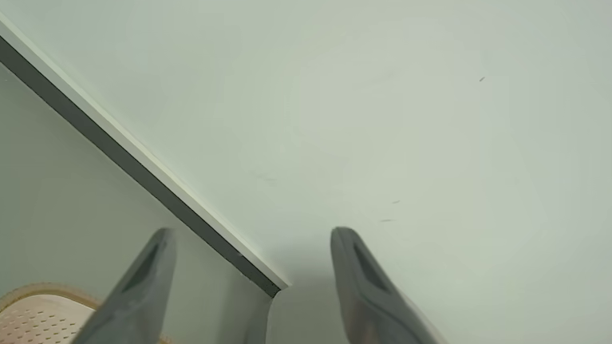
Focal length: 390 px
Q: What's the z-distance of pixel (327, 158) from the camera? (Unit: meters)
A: It's roughly 0.689 m from the lens.
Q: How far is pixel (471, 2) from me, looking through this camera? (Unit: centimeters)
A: Close to 57.4 cm.
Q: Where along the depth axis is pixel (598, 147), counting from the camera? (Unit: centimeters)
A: Roughly 70.4 cm from the viewpoint.
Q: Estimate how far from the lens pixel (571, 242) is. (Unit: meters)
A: Estimated at 0.827 m.
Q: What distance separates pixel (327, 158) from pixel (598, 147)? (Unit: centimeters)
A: About 44.6 cm, straight-line.
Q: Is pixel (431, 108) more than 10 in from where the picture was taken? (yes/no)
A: yes
